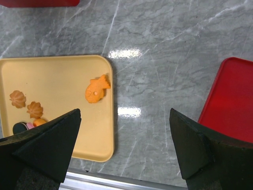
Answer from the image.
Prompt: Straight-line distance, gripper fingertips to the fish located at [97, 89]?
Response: The fingertips are 0.163 m from the fish located at [97, 89].

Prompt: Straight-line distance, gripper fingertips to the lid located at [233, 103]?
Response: The fingertips are 0.206 m from the lid located at [233, 103].

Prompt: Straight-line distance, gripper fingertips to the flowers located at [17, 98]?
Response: The fingertips are 0.341 m from the flowers located at [17, 98].

